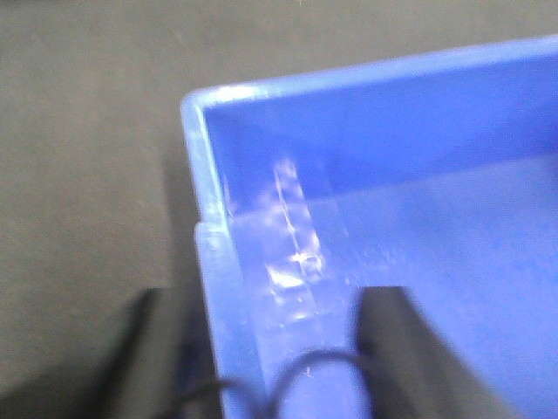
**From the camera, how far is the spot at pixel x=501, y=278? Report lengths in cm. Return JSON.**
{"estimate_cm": 41.0}

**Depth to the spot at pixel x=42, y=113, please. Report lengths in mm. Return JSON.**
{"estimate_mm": 534}

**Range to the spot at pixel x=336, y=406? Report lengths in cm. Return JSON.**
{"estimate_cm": 30.5}

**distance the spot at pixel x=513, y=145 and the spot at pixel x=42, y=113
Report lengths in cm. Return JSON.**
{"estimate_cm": 54.1}

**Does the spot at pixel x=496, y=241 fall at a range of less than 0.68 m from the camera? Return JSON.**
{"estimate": true}

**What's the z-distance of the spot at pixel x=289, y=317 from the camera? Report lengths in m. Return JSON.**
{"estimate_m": 0.370}

